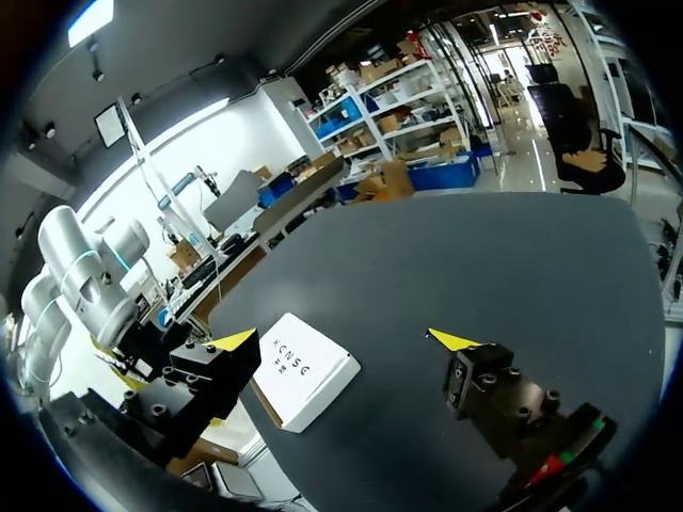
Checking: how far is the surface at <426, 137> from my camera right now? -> It's about 111.1 inches away.
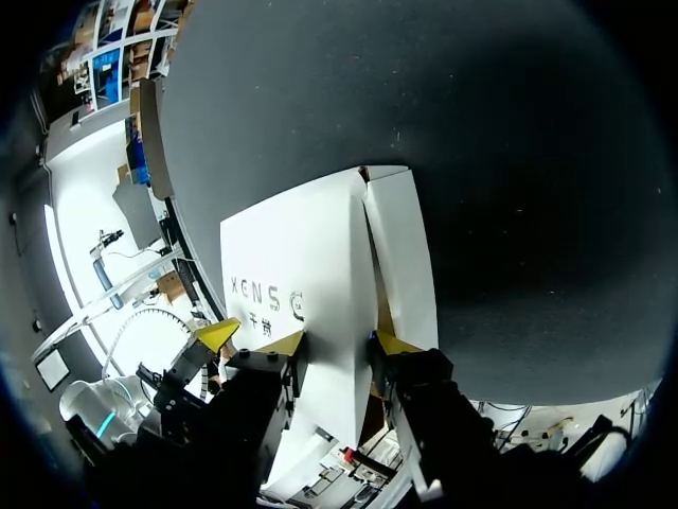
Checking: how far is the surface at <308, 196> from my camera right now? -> It's about 4.0 inches away.
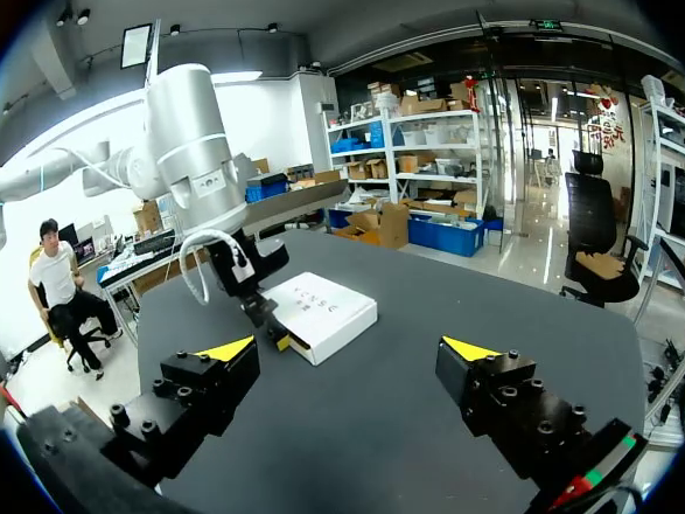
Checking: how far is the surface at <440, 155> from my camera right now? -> It's about 104.7 inches away.
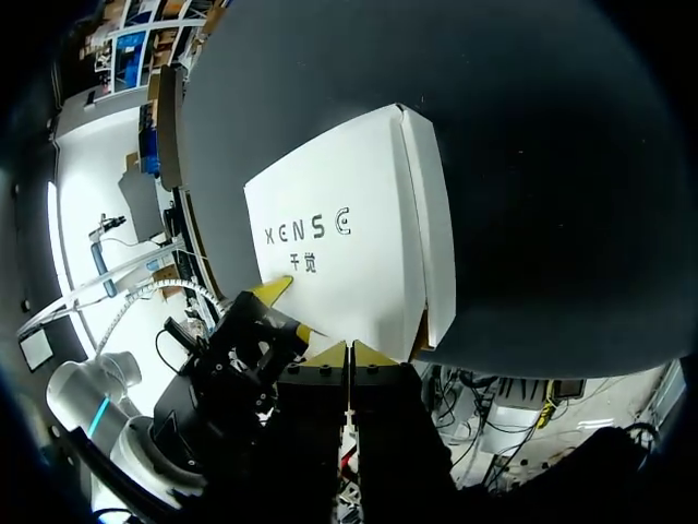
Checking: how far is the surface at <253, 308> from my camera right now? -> It's about 7.1 inches away.
